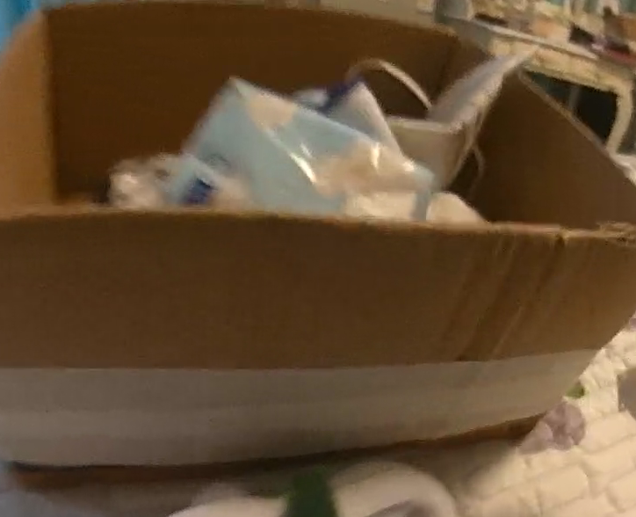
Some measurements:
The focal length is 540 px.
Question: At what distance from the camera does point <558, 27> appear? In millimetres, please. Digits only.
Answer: 1871

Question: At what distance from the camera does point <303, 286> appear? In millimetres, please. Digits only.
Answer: 116

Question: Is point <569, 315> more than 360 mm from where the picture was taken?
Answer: nope

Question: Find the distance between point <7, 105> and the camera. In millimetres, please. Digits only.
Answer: 165

